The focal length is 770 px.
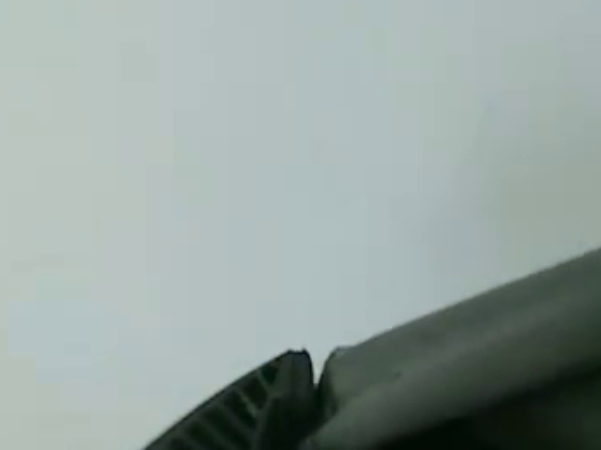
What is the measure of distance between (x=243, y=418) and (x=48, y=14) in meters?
0.38

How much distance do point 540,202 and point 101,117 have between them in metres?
0.29

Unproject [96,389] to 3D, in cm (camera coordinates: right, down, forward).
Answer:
(-14.3, 11.6, 55.7)

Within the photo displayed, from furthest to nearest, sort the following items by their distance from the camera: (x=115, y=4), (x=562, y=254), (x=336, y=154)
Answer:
(x=562, y=254)
(x=336, y=154)
(x=115, y=4)

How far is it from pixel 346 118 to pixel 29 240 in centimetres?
20.9

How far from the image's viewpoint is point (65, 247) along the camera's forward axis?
49.8cm

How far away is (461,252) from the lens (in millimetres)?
533

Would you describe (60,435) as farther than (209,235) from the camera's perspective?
Yes

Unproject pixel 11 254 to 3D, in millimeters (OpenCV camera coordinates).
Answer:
(-178, 18, 496)

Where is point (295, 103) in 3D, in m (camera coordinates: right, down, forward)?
(-0.003, -0.073, 0.468)

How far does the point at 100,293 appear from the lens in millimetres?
518

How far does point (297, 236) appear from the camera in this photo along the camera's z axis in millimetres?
514

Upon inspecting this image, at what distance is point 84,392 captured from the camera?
0.56 meters

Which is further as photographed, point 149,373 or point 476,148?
point 149,373

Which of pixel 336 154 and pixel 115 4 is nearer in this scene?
pixel 115 4

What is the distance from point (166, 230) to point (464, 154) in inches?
7.76

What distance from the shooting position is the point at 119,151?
471 mm

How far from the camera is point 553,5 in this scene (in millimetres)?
451

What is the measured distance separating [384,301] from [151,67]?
226 mm

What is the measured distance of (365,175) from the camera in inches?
19.55

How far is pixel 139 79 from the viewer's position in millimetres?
452

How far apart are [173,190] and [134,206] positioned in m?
0.03

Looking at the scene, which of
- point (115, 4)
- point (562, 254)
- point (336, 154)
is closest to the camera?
point (115, 4)
